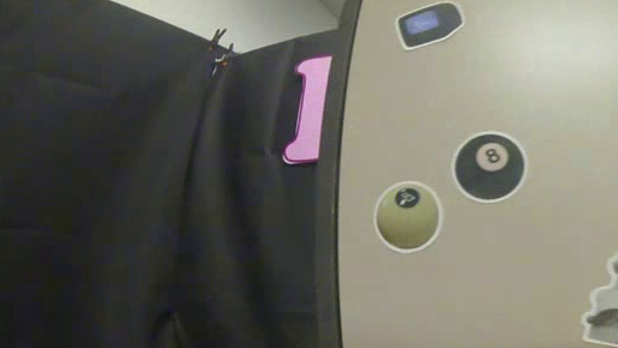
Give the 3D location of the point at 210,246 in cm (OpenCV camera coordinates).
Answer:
(-26.1, 18.9, 95.2)

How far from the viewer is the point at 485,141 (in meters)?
0.22

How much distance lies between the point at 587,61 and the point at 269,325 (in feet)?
2.75

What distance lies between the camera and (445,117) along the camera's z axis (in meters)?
0.24

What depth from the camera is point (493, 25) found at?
0.23 metres

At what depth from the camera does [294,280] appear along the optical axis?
2.801 ft

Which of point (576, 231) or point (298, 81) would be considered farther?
point (298, 81)

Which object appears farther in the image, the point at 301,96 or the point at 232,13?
the point at 232,13

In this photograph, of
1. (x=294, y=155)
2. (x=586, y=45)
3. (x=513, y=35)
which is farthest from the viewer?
(x=294, y=155)

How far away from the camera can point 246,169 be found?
100.9 centimetres

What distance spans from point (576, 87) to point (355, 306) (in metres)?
0.22

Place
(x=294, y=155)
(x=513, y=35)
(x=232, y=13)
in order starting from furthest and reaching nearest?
(x=232, y=13)
(x=294, y=155)
(x=513, y=35)

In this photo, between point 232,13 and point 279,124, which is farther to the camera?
point 232,13

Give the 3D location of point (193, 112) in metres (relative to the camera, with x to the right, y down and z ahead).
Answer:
(-0.367, -0.218, 1.139)

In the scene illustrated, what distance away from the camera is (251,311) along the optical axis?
853 mm

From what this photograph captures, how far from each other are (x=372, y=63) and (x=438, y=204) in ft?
0.45

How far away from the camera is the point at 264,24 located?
2.33 m

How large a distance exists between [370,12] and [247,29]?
218.3 centimetres

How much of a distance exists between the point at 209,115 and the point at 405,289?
1002 millimetres

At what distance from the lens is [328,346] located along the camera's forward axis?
24.4 centimetres

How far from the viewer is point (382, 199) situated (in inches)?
9.75

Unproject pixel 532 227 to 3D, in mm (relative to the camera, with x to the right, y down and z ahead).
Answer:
(124, 32, 186)

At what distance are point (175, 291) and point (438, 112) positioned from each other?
90.9 cm
